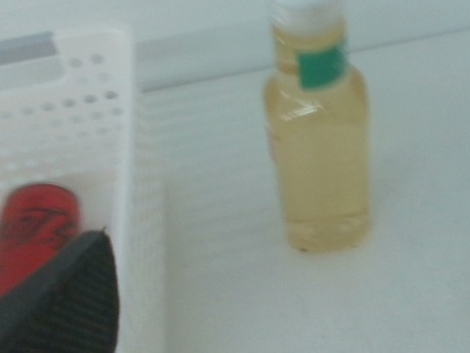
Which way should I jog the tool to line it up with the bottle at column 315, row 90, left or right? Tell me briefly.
Right for the bottle at column 315, row 90.
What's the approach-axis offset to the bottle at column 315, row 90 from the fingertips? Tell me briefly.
202 mm or so.
